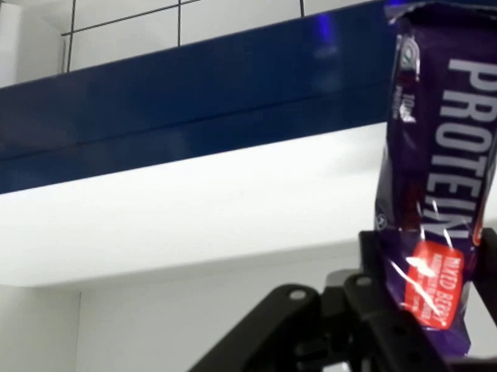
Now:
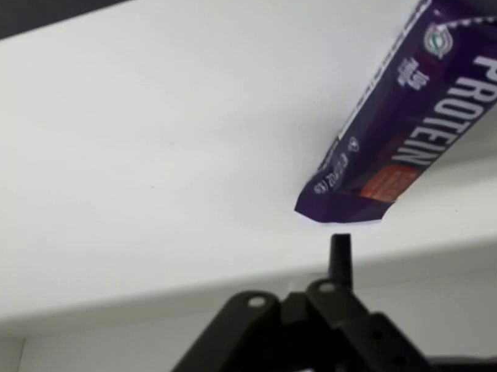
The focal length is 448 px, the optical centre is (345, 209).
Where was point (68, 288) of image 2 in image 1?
[135, 261]
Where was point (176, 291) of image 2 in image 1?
[211, 261]
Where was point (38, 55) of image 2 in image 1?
[183, 164]
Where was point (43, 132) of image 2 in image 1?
[167, 190]
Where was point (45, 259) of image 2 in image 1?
[129, 247]
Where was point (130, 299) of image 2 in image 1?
[176, 267]
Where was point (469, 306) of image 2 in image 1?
hidden
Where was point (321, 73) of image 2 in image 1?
[335, 166]
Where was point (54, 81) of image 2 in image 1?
[187, 172]
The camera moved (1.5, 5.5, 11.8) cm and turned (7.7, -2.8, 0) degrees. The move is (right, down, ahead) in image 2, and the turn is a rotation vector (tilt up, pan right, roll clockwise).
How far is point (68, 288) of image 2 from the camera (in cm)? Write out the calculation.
In image 1: (135, 261)
Lens distortion: small
With the camera's turn undone = (135, 261) rotated by (-7.7, 2.8, 0) degrees = (156, 322)
Shift in x = 156 - 68 = 88 px
Pixels from centre = 156 - 345 = -189 px
Depth = (focal length · move right - pixels from centre · move ahead) / shift = (448 · 1.5 - (-189) · 11.8) / 88 = (672 - (-2230.2)) / 88 = 2902.2 / 88 = 33.0 cm
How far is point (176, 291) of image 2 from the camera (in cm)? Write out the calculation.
In image 1: (211, 261)
Lens distortion: small
With the camera's turn undone = (211, 261) rotated by (-7.7, 2.8, 0) degrees = (232, 322)
Shift in x = 232 - 176 = 56 px
Pixels from centre = 232 - 345 = -113 px
Depth = (focal length · move right - pixels from centre · move ahead) / shift = (448 · 1.5 - (-113) · 11.8) / 56 = (672 - (-1333.4)) / 56 = 2005.4 / 56 = 35.8 cm
